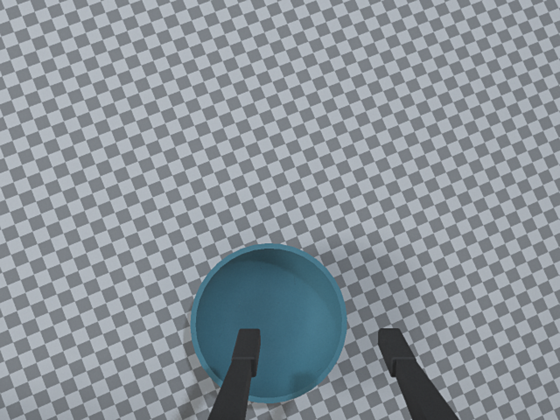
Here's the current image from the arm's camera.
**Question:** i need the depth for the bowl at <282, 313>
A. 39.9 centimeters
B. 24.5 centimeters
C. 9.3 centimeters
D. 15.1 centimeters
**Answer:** B

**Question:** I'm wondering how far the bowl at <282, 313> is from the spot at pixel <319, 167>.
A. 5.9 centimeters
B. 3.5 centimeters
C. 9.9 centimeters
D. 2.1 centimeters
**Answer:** C

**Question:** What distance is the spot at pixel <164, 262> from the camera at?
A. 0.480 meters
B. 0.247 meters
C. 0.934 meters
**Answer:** B

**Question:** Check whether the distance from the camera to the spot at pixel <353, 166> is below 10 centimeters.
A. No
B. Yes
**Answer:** A

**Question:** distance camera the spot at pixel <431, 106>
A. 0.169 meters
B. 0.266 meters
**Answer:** B

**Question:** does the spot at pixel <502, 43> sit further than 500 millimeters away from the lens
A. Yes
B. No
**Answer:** B

